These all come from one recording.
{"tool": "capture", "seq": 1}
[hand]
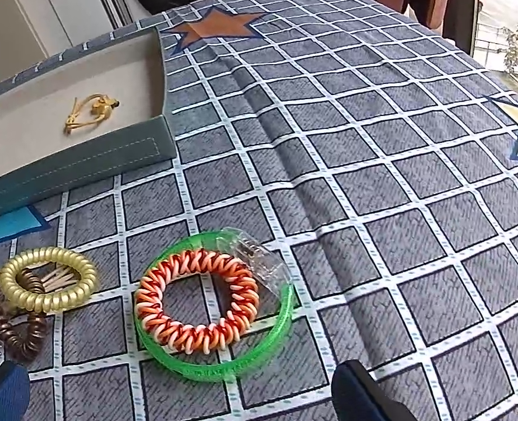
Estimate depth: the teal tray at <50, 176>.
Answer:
~22.5cm
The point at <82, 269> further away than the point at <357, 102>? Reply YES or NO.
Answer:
NO
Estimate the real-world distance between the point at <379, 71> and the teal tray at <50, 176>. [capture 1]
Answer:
~29.0cm
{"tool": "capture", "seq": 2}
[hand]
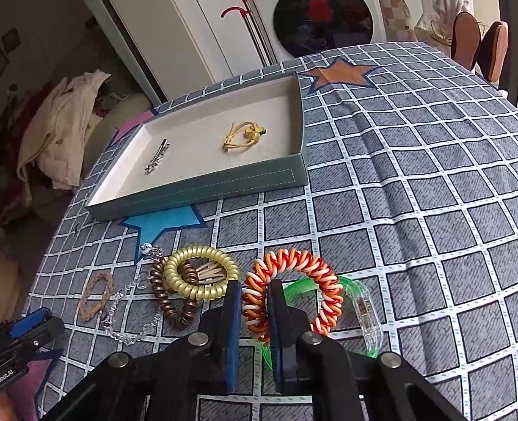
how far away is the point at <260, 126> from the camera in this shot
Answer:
~32.8cm
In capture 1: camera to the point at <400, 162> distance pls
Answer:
~22.0cm
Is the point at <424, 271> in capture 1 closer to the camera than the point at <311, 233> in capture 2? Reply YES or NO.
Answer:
YES
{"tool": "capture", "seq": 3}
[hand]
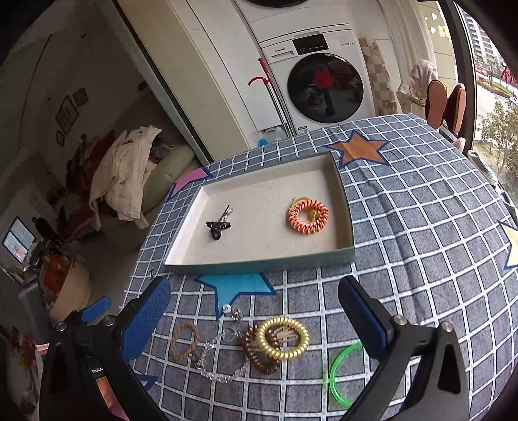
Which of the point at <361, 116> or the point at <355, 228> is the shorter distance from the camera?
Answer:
the point at <355, 228>
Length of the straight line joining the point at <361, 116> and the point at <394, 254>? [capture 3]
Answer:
~128.3cm
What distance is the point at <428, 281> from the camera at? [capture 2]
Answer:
~14.0cm
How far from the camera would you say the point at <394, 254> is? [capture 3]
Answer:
~19.7cm
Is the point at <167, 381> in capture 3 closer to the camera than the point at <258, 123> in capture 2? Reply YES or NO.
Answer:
YES
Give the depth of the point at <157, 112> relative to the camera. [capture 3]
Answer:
~115.7cm
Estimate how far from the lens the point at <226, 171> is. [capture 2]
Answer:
~23.0cm
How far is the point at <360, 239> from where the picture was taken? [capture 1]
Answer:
~18.4cm
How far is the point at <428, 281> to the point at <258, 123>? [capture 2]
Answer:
~27.7cm
